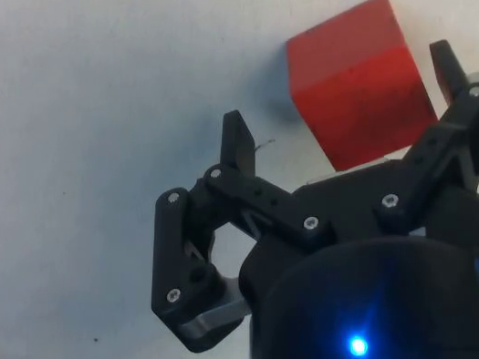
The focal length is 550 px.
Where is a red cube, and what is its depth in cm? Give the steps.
Location: (357, 92)
Edges: (298, 111), (414, 61)
Span in the image = sqrt((414 - 298)^2 + (111 - 61)^2) = 126 px
True span: about 5.0 cm
Distance = focal length * true span / span in the image = 550 * 5.0 / 126 = 21.8 cm
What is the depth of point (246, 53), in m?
0.271
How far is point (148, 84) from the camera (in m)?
0.282
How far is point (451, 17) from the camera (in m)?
0.259
